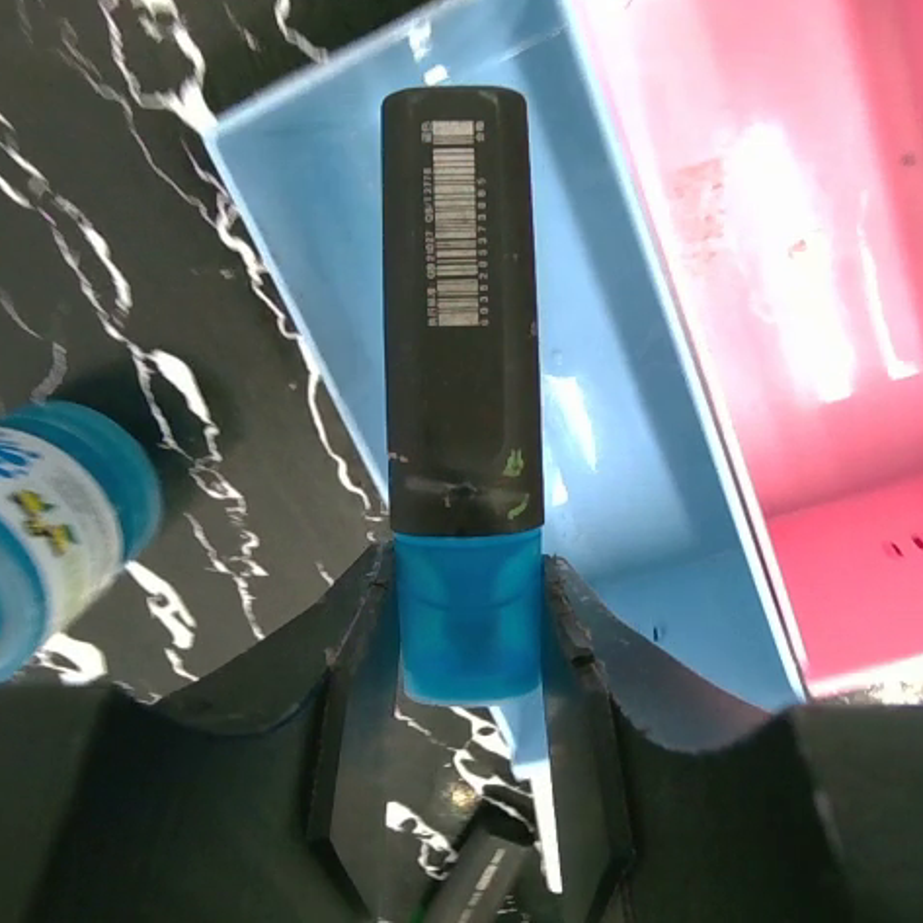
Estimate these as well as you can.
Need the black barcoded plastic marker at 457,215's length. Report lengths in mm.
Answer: 103 millimeters
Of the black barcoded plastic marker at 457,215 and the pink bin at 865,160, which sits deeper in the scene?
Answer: the pink bin
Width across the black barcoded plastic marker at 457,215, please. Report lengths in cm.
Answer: 2.5 centimeters
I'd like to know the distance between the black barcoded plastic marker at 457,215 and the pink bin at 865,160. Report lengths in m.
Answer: 0.130 meters
